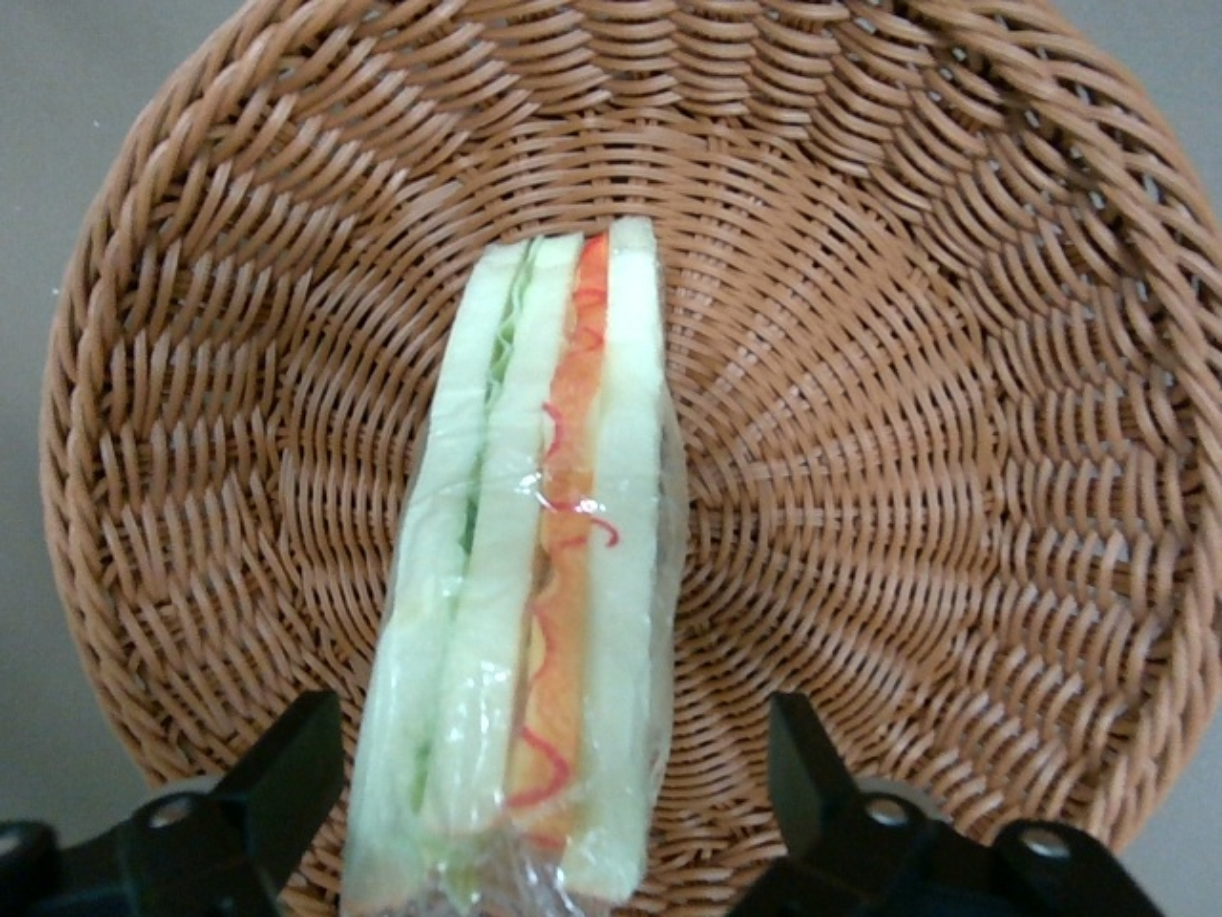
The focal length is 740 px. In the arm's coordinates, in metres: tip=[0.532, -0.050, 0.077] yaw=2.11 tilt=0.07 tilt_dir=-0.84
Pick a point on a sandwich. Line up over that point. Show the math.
Sandwich: at (547, 631)
Spot straight below the gripper: (561, 705)
Offset right in the image ≈ 0.002 m
Offset up in the image ≈ 0.029 m
Image right, in the arm's axes = (cos(yaw), sin(yaw)) = (cos(2.11), sin(2.11)) = (-0.513, 0.858)
Image up, in the arm's axes = (-sin(yaw), cos(yaw)) = (-0.858, -0.513)
Move = offset right * image right + offset up * image up = 0.002 * (-0.513, 0.858) + 0.029 * (-0.858, -0.513) = (-0.026, -0.013) m
Target = tip + move = (0.532, -0.050) + (-0.026, -0.013) = (0.506, -0.063) m
Length of the move = sqrt((-0.026)^2 + (-0.013)^2) = 0.029 m
Lined up before the move (within 0.02 m)? 0.029 >= 0.02, so no
